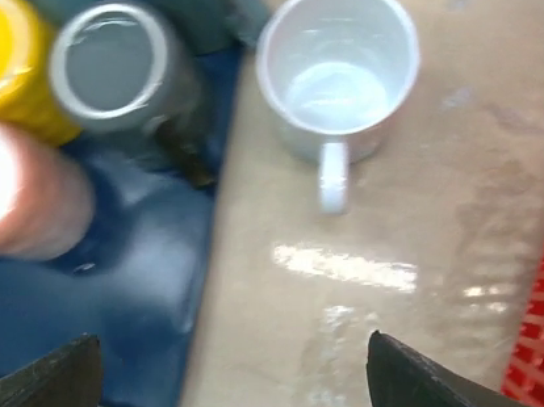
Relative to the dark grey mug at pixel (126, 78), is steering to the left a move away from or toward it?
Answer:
toward
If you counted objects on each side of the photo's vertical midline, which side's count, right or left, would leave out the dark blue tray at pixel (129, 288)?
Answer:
right
